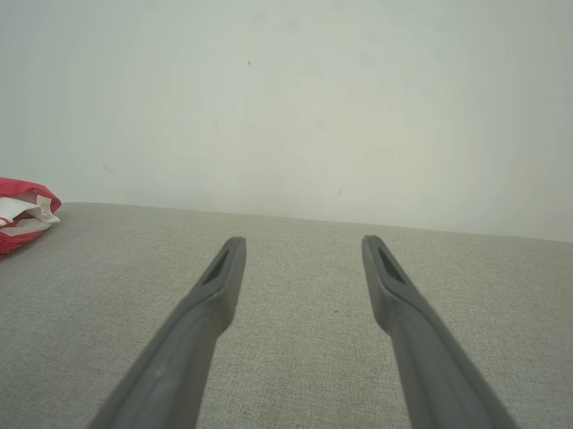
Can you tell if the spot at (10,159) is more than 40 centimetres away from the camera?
yes
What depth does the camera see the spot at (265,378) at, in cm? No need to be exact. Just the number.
21
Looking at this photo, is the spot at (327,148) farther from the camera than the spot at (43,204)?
yes
